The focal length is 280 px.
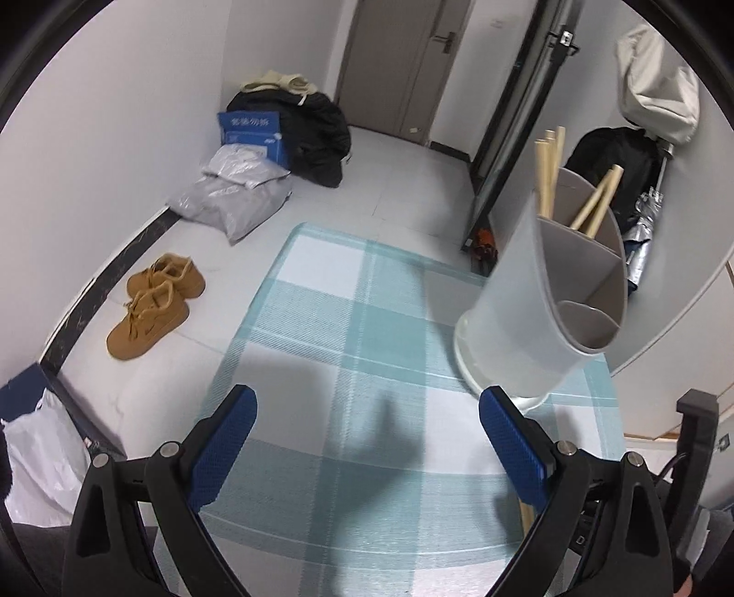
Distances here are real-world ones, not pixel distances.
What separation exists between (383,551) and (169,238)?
3.512ft

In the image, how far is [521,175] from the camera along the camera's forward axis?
929mm

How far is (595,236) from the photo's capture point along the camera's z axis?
0.171m

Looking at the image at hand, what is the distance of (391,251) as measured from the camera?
31.8 cm

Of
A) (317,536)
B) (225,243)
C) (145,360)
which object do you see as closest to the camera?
(317,536)

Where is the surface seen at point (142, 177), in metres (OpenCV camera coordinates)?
(-0.727, -0.441, 0.620)

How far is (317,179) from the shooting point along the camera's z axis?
1.188 m

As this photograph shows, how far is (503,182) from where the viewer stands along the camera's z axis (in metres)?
0.841

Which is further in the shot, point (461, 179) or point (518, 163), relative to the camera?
point (461, 179)

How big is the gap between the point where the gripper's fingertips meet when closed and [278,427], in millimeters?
83

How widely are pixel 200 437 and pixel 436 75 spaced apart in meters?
2.492

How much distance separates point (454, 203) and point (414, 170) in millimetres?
412

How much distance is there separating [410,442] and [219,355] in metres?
0.584

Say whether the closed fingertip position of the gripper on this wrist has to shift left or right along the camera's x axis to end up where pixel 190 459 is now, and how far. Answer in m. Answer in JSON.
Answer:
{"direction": "left", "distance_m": 0.049}

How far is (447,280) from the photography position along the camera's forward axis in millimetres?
310

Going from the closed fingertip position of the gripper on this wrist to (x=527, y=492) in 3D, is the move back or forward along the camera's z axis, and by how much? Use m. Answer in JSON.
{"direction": "back", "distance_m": 0.069}

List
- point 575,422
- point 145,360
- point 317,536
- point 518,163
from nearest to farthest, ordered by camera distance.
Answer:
point 317,536 < point 575,422 < point 145,360 < point 518,163

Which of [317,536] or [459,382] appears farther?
[459,382]

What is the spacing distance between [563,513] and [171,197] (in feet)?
3.836

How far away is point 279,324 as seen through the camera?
22.2 cm

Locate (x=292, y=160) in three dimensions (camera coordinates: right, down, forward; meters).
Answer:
(-0.322, -0.671, 1.080)

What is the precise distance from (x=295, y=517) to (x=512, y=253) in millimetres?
219

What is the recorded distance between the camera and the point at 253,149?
37.74 inches

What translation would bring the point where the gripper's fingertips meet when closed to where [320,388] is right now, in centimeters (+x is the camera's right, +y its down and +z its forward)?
(-3.3, 1.9, 6.7)

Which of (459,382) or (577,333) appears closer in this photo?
(577,333)

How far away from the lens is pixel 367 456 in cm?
17.4

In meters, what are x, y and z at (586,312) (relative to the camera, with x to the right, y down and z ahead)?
(0.151, 0.000, 0.152)
